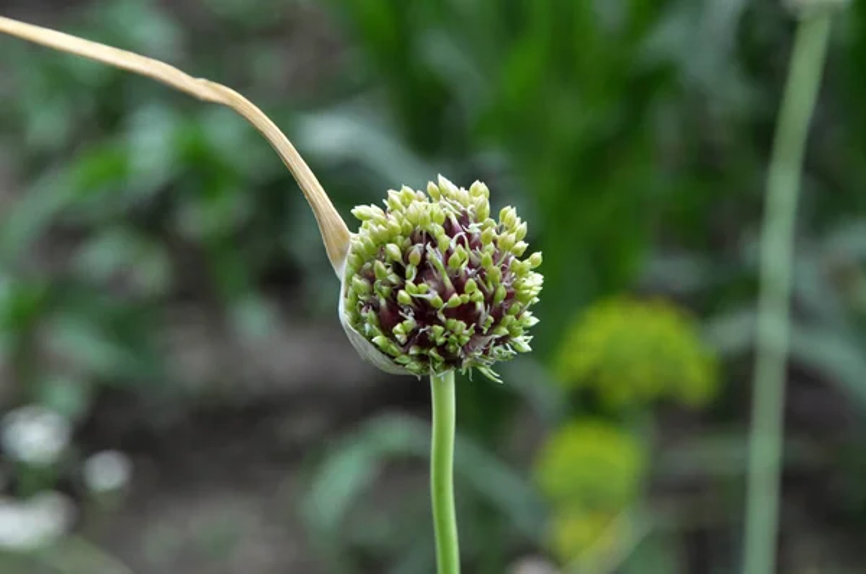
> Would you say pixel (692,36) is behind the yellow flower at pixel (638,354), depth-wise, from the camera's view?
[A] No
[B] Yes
[B] Yes
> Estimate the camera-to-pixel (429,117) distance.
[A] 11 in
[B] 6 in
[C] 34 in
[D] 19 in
[C] 34 in
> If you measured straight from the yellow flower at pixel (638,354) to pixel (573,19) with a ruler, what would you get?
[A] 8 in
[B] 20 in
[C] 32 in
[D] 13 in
[A] 8 in
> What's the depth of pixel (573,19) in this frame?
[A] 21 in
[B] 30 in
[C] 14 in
[B] 30 in
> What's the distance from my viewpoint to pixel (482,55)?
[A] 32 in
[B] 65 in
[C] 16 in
[A] 32 in
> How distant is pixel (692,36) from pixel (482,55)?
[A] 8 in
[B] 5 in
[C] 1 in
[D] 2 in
[B] 5 in
